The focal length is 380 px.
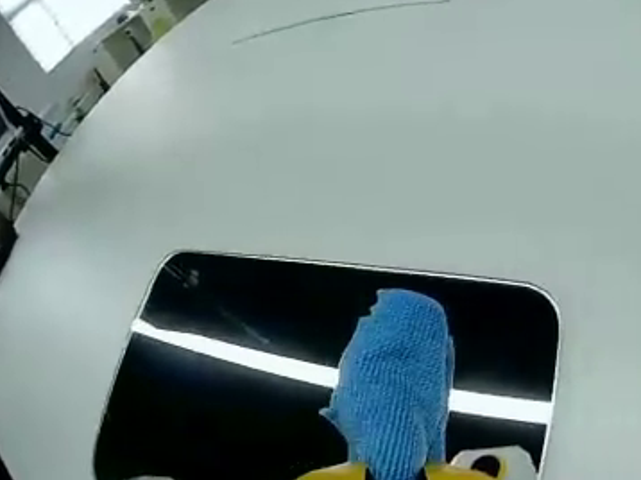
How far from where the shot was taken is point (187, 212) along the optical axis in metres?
0.256

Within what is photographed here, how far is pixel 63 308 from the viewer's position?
0.273m

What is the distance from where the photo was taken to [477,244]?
156mm

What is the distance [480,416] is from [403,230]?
9.3cm

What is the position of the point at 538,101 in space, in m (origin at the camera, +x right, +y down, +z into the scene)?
(0.130, -0.092, 0.196)

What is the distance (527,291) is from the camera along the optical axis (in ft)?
0.431

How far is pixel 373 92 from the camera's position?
0.837 ft

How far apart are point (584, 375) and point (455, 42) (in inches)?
10.57

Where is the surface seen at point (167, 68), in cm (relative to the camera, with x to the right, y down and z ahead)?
(-25.7, -28.7, 54.3)

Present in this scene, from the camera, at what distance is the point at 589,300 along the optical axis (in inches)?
4.79

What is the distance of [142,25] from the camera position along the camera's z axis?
337.2cm

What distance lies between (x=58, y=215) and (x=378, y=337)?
0.469 m

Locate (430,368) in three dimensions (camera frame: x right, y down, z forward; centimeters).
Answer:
(3.3, 3.8, 10.4)

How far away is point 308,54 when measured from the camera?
33.7 centimetres

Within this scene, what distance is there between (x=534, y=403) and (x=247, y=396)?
0.385 feet

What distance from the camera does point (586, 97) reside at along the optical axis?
0.185 m

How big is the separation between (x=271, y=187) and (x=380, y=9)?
0.273m

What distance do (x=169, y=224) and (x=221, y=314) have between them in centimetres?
10.5

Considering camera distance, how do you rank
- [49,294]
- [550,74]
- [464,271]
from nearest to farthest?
[464,271] → [550,74] → [49,294]

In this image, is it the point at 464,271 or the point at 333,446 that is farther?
the point at 464,271

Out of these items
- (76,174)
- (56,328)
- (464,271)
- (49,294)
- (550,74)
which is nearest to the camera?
(464,271)

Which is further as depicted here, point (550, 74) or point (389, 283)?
point (550, 74)

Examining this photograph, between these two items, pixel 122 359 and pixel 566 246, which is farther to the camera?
pixel 122 359
